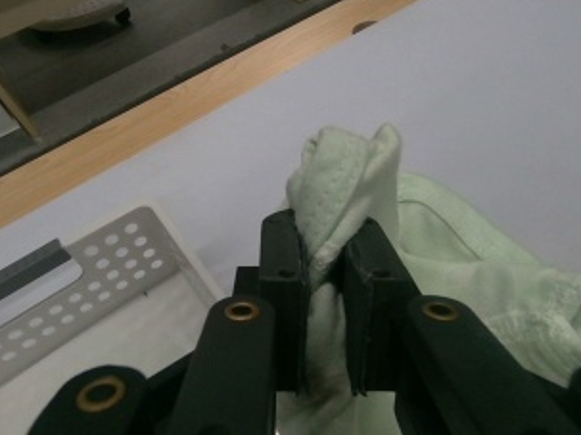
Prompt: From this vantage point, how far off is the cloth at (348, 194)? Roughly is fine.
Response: Somewhere near 100 millimeters.

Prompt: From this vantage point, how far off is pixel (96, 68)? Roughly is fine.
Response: Somewhere near 1525 millimeters.

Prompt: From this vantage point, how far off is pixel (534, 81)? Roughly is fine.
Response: Somewhere near 429 millimeters.

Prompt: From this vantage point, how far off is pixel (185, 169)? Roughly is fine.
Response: Somewhere near 399 millimeters.

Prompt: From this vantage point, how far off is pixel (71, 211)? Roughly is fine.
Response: Somewhere near 380 millimeters.

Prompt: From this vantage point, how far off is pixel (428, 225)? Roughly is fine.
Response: Somewhere near 132 millimeters.

